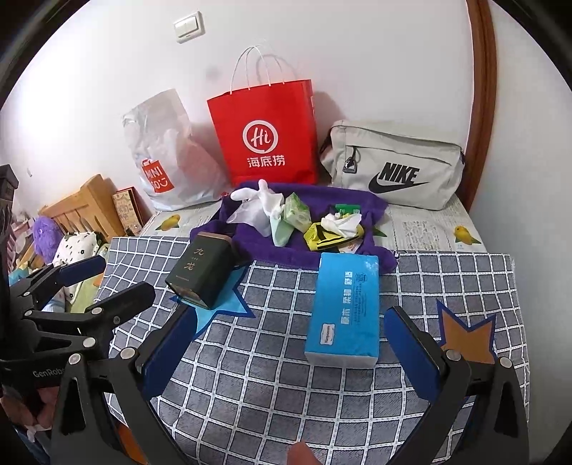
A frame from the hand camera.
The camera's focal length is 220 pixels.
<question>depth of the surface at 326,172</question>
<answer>58.8 centimetres</answer>
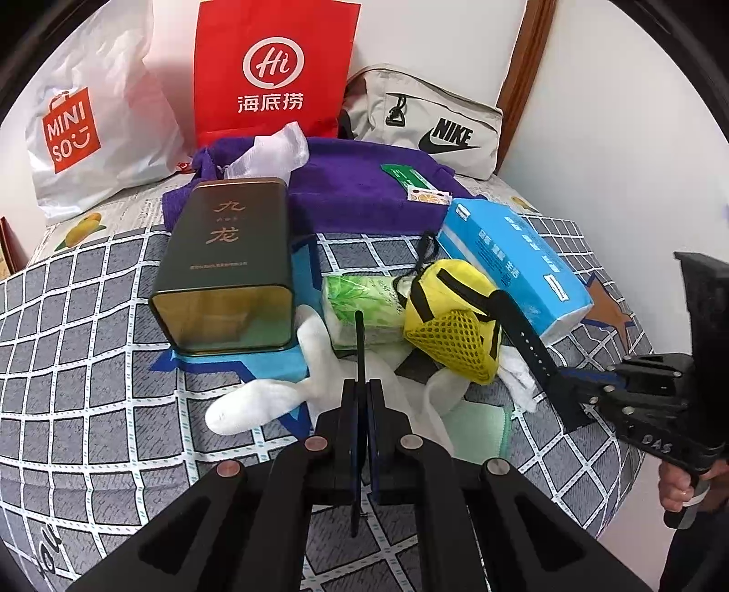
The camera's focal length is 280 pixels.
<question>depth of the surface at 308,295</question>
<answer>20.5 centimetres</answer>
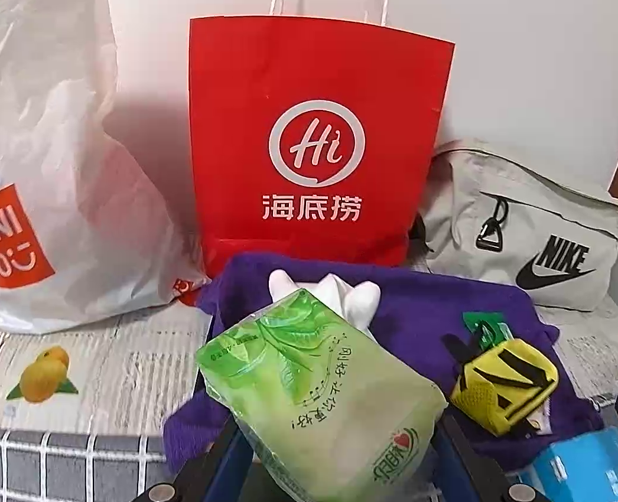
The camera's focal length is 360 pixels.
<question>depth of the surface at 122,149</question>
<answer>28.7 centimetres</answer>
